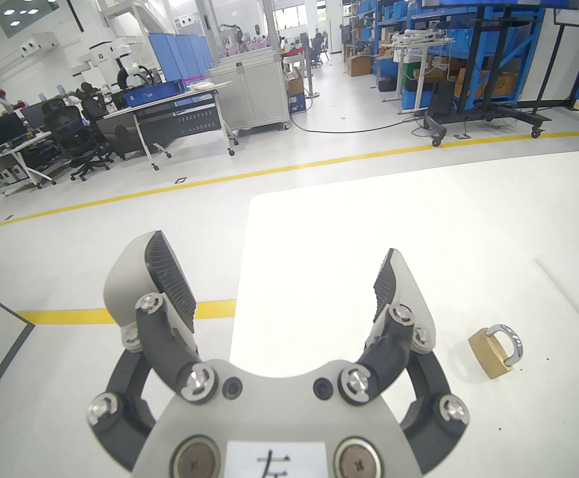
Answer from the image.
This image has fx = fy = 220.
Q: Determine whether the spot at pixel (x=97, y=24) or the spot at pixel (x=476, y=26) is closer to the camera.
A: The spot at pixel (x=476, y=26)
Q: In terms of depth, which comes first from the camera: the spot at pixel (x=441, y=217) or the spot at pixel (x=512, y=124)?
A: The spot at pixel (x=441, y=217)
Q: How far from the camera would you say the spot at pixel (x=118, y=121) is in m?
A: 2.9 metres
